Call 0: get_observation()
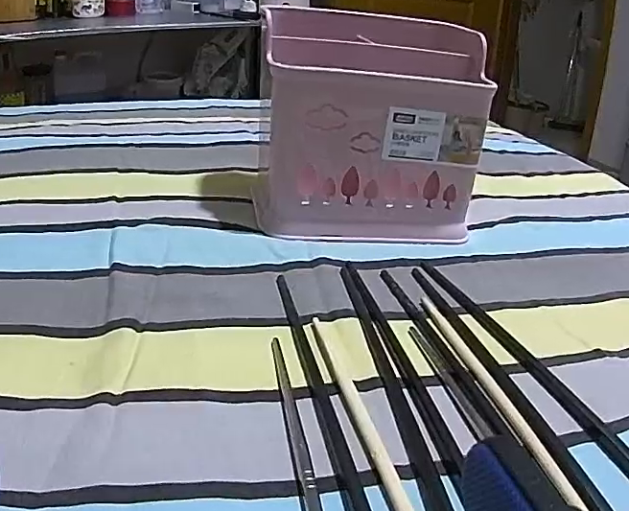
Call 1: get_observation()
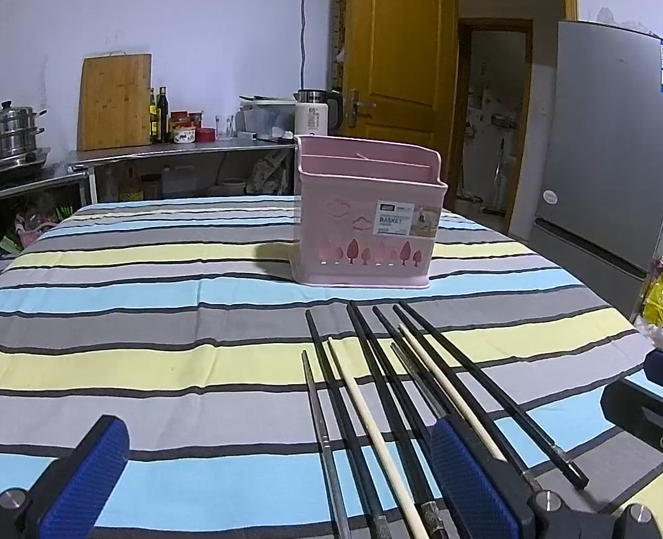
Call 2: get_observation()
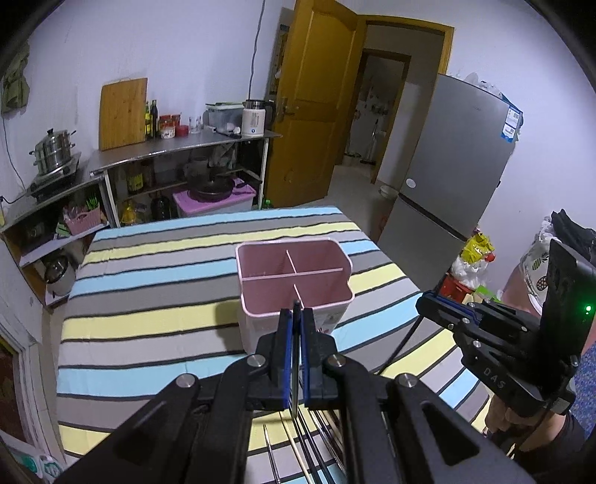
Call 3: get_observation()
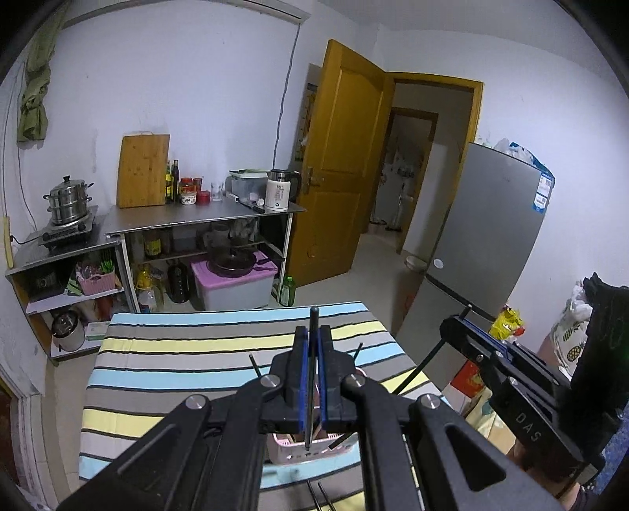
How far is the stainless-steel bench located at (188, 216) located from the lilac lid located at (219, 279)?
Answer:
Approximately 16.7 inches.
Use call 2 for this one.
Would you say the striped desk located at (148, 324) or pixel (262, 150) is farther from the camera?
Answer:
Pixel (262, 150).
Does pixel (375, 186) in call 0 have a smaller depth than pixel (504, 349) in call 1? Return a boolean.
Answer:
False
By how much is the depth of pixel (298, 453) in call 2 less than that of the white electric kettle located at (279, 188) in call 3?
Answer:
43.6 inches.
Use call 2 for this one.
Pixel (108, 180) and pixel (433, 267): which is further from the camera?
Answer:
Pixel (433, 267).
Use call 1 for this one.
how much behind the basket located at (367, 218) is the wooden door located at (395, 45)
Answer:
Approximately 52.8 inches.
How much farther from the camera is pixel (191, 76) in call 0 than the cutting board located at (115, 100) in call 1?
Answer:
15.7 inches.
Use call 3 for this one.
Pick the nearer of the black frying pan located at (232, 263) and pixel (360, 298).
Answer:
The black frying pan located at (232, 263).
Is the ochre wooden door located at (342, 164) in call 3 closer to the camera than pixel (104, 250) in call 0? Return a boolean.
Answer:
False
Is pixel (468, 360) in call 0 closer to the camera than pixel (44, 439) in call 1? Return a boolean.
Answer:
False
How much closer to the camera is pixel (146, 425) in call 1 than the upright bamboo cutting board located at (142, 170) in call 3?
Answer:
34.5 inches.
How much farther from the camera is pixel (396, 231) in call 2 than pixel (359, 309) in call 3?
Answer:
21.3 inches.
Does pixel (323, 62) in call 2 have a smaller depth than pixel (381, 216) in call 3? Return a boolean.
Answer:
True
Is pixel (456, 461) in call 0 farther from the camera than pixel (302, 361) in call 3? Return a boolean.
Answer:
True
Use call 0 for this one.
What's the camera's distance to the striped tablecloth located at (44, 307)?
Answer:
Approximately 10.8 inches.
